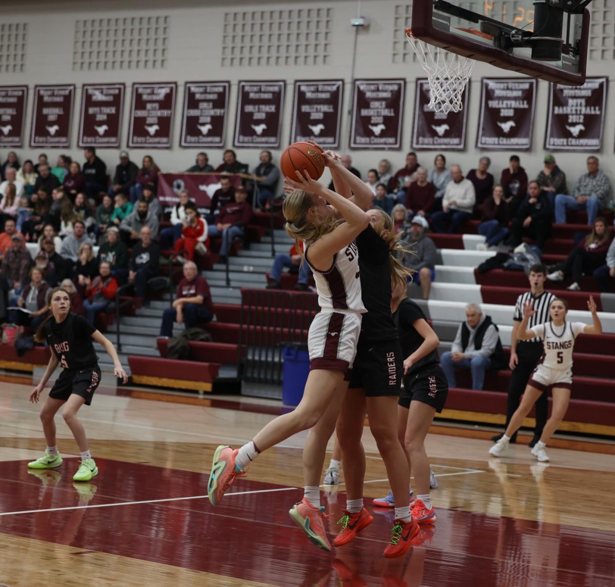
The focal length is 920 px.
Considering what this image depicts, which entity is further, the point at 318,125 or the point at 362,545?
the point at 318,125

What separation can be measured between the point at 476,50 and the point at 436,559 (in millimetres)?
3983

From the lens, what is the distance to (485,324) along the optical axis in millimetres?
12391

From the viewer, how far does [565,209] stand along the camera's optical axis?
52.1ft

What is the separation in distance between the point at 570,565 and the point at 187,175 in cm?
1505

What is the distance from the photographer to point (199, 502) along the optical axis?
617 cm

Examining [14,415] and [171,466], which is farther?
[14,415]

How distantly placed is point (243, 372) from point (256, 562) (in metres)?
9.76

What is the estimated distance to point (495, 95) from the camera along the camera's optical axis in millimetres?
17266

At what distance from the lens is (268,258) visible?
682 inches

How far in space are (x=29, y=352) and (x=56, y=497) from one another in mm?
10215

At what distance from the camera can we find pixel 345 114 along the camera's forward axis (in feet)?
61.3

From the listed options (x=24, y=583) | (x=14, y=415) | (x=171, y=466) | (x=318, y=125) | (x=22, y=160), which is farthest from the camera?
(x=22, y=160)

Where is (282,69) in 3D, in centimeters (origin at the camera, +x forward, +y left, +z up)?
(1956, 54, 478)

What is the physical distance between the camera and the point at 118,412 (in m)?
11.3

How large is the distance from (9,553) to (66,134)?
18.9m

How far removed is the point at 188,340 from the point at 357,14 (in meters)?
8.01

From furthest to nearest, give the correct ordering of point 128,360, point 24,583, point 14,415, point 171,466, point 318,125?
point 318,125 → point 128,360 → point 14,415 → point 171,466 → point 24,583

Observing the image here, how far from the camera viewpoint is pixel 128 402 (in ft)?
41.1

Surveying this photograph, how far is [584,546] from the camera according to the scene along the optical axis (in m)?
5.57

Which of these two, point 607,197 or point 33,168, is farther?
point 33,168

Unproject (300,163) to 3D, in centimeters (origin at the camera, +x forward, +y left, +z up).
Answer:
(477, 4, 68)

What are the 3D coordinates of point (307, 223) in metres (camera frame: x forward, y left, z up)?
(4.97, 0.00, 0.38)
